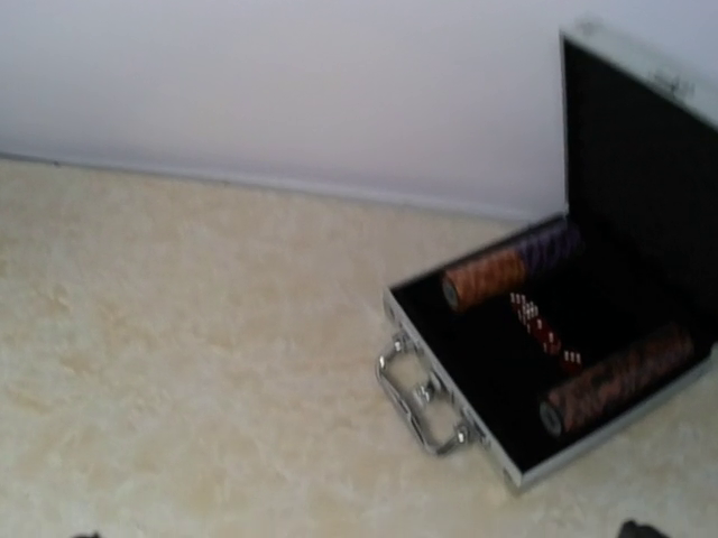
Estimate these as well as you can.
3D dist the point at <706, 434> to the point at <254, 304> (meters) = 0.41
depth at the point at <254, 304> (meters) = 0.54
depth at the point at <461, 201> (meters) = 0.63
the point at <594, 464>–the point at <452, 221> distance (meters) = 0.29
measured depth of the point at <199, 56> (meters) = 0.59
